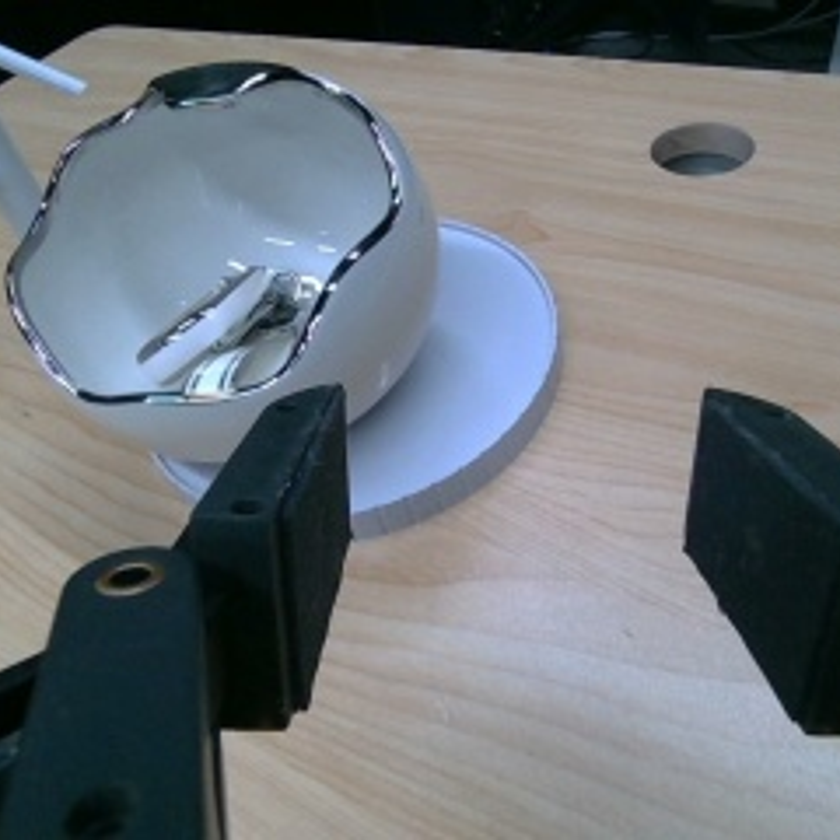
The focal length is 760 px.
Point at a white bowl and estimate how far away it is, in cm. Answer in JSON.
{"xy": [232, 236], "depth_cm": 30.0}
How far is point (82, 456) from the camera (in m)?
0.31
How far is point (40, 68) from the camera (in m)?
0.27
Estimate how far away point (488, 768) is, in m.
0.20
